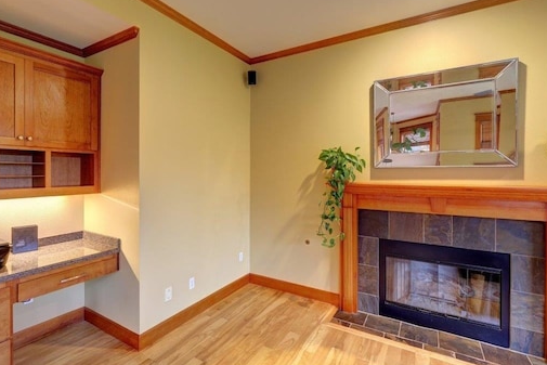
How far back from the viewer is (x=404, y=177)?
2711 mm

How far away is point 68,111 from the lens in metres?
2.12

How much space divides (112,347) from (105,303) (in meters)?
0.36

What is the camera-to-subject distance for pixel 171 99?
2.38 meters

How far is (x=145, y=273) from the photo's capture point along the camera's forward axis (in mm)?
2230

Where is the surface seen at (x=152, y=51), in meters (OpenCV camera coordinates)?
(-0.98, -1.05, 2.19)

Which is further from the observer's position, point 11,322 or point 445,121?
point 445,121

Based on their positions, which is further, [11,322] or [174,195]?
[174,195]

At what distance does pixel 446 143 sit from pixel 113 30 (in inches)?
112

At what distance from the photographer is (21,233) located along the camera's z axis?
204cm

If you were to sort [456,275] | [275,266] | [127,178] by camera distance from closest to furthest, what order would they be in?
[127,178]
[456,275]
[275,266]

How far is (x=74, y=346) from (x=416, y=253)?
2970 millimetres

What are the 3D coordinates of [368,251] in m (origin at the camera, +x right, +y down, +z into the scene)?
(0.89, 0.66, 2.87)

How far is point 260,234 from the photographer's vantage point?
344 cm

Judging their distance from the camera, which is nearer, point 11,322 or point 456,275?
point 11,322

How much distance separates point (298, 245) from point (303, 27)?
2208 mm

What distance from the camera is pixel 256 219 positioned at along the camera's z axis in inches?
136

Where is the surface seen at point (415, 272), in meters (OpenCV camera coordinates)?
(1.27, 0.81, 2.77)

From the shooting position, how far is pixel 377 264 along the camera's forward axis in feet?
9.33

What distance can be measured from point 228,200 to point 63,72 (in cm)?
187

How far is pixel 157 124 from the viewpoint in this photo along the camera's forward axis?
2.26m

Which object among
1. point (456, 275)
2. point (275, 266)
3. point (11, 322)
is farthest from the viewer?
point (275, 266)

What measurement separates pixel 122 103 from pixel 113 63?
373 millimetres
